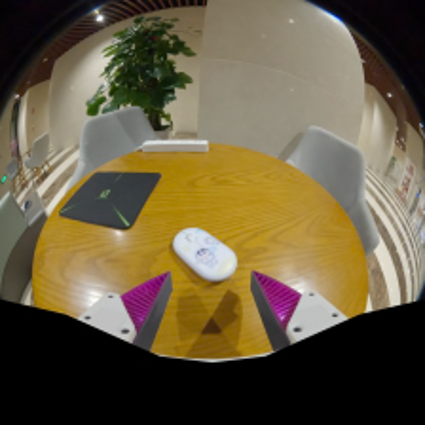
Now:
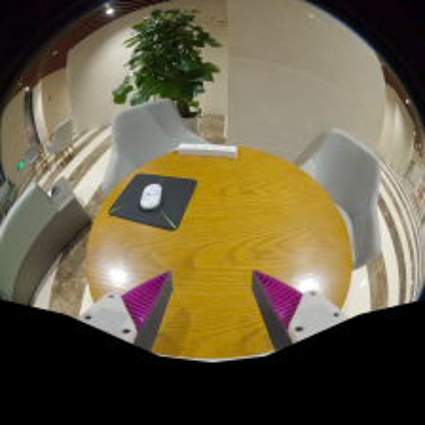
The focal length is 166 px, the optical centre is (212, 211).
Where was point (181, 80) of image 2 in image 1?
[153, 89]
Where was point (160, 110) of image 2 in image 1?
[129, 118]
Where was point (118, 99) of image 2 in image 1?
[91, 110]
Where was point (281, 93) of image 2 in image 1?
[255, 93]
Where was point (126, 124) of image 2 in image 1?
[95, 132]
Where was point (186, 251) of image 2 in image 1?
[142, 255]
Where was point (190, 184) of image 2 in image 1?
[152, 178]
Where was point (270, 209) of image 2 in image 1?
[254, 199]
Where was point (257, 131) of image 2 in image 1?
[229, 135]
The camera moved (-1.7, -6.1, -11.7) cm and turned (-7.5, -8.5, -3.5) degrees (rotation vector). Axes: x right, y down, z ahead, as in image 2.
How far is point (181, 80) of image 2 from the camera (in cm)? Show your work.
In image 1: (153, 89)
Lens distortion: too large to triangulate
Estimated depth ≈ 116.5 cm
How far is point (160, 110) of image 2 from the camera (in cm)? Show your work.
In image 1: (129, 118)
Lens distortion: too large to triangulate
Estimated depth ≈ 101.7 cm
